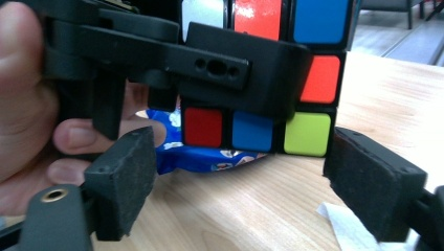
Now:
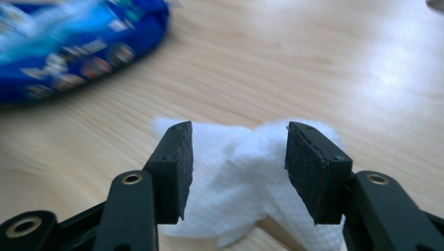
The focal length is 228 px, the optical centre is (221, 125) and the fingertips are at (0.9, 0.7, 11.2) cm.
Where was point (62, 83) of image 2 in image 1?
[242, 161]
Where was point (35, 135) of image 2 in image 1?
[217, 203]
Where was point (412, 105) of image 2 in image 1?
out of view
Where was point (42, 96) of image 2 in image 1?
[220, 169]
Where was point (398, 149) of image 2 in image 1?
out of view
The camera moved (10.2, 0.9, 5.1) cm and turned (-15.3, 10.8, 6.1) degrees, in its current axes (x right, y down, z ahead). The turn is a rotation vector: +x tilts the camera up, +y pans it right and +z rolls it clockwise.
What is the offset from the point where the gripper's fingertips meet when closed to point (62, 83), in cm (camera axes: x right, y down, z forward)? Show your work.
In image 1: (242, 161)
Lens distortion: small
With the camera's turn undone = (242, 161) rotated by (15.3, -10.8, -6.1) degrees = (199, 100)
Parallax in x = 199 - 62 = 137 px
Pixels from centre = 199 - 221 = -22 px
Depth = (focal length × move right - pixels from centre × move ahead) / parallax = (228 × 10.2 - (-22) × 5.1) / 137 = (2325.6 - (-112.2)) / 137 = 2437.8 / 137 = 17.8 cm
Right of the camera = (x - centre x) × depth / focal length = (62 - 221) × 17.8 / 228 = -12.4 cm
Down from the camera = (y - centre y) × depth / focal length = (83 - 125) × 17.8 / 228 = -3.3 cm
From the fingertips = (right, down, depth) - fingertips = (-12.4, -3.3, 17.8) - (0.9, 0.7, 11.2) = (-13.3, -4.0, 6.6) cm
If I closed now, would that point be between the fingertips? no
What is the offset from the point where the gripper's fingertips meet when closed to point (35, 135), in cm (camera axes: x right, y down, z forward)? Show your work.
In image 1: (217, 203)
Lens distortion: small
With the camera's turn undone = (217, 203) rotated by (15.3, -10.8, -6.1) degrees = (179, 142)
Parallax in x = 179 - 35 = 144 px
Pixels from centre = 179 - 221 = -42 px
Depth = (focal length × move right - pixels from centre × move ahead) / parallax = (228 × 10.2 - (-42) × 5.1) / 144 = (2325.6 - (-214.2)) / 144 = 2539.8 / 144 = 17.6 cm
Right of the camera = (x - centre x) × depth / focal length = (35 - 221) × 17.6 / 228 = -14.4 cm
Down from the camera = (y - centre y) × depth / focal length = (135 - 125) × 17.6 / 228 = 0.8 cm
From the fingertips = (right, down, depth) - fingertips = (-14.4, 0.8, 17.6) - (0.9, 0.7, 11.2) = (-15.3, 0.1, 6.4) cm
If I closed now, would that point be between the fingertips? no
